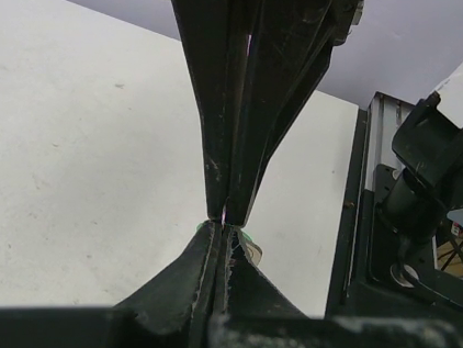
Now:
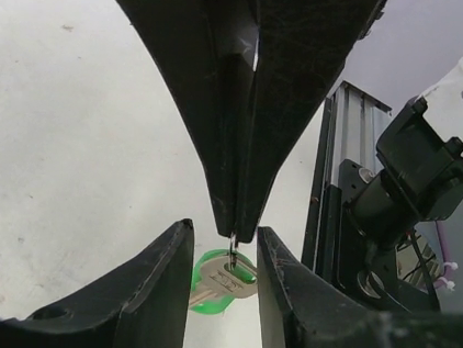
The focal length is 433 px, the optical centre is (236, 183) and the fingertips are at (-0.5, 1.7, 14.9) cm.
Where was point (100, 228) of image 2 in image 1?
[151, 243]
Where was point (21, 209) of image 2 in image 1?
[88, 233]
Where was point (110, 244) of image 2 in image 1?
[160, 255]
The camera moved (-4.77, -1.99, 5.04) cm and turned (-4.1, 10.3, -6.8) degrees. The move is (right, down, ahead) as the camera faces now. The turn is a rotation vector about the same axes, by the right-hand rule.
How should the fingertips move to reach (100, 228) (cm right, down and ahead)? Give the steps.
Same point in image 1: (151, 243)
Lens distortion: small
Corrected for the turn = (151, 243) rotated by (4.1, -10.3, 6.8) degrees = (62, 198)
Parallax in x = 62 − 100 = -38 px
Pixels from centre = 62 − 236 = -174 px
Depth = (focal length × move right − pixels from centre × move ahead) / parallax = (433 × (-4.77) − (-174) × 5.04) / (-38) = (-2065.41 − (-876.96)) / (-38) = -1188.45 / (-38) = 31.3 cm
Right of the camera = (x − centre x) × depth / focal length = (100 − 236) × 31.3 / 433 = -9.8 cm
Down from the camera = (y − centre y) × depth / focal length = (228 − 183) × 31.3 / 433 = 3.3 cm
Offset = (right, down, depth) − fingertips = (-9.8, 3.3, 31.3) − (-0.5, 1.7, 14.9) = (-9.3, 1.6, 16.4) cm
Between the fingers? no
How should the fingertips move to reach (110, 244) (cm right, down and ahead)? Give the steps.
Same point in image 1: (160, 255)
Lens distortion: small
Corrected for the turn = (160, 255) rotated by (4.1, -10.3, 6.8) degrees = (71, 212)
Parallax in x = 71 − 110 = -39 px
Pixels from centre = 71 − 236 = -165 px
Depth = (focal length × move right − pixels from centre × move ahead) / parallax = (433 × (-4.77) − (-165) × 5.04) / (-39) = (-2065.41 − (-831.6)) / (-39) = -1233.81 / (-39) = 31.6 cm
Right of the camera = (x − centre x) × depth / focal length = (110 − 236) × 31.6 / 433 = -9.2 cm
Down from the camera = (y − centre y) × depth / focal length = (244 − 183) × 31.6 / 433 = 4.5 cm
Offset = (right, down, depth) − fingertips = (-9.2, 4.5, 31.6) − (-0.5, 1.7, 14.9) = (-8.7, 2.8, 16.7) cm
Between the fingers? no
